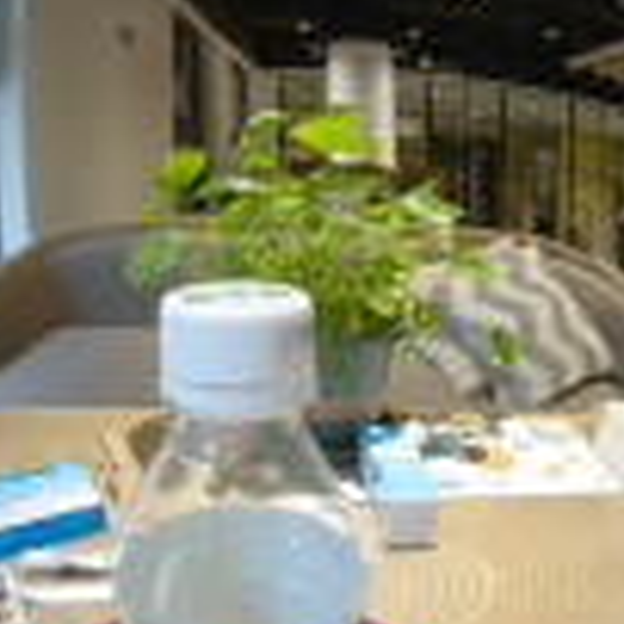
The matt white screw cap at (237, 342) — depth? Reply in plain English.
The distance from the camera to the matt white screw cap at (237, 342) is 0.09 m.
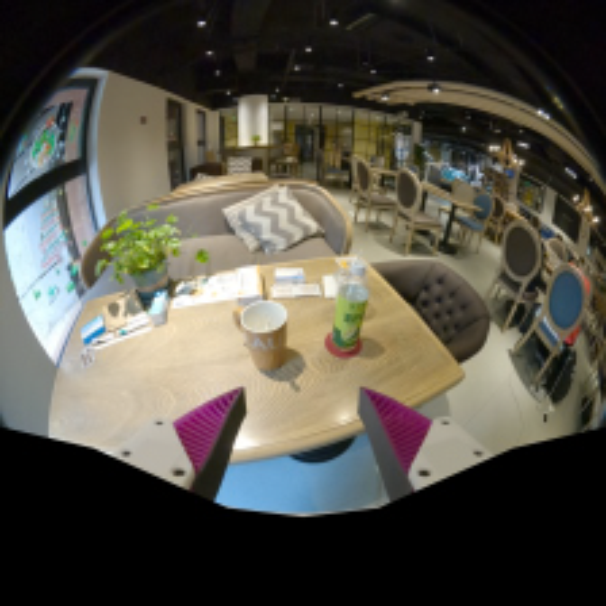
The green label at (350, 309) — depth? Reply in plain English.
The distance from the camera to the green label at (350, 309) is 0.46 m.
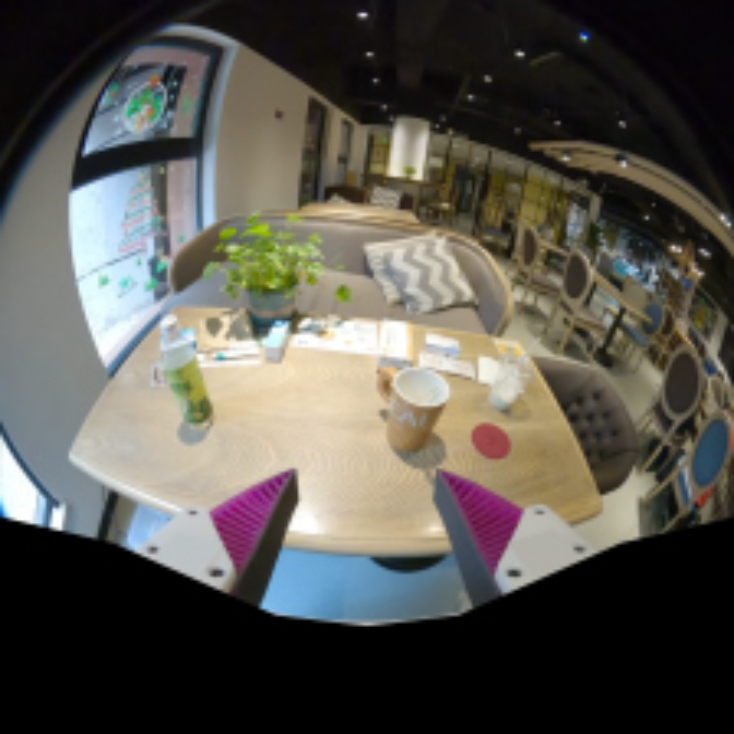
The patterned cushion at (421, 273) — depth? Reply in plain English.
The distance from the camera to the patterned cushion at (421, 273) is 1.37 m.
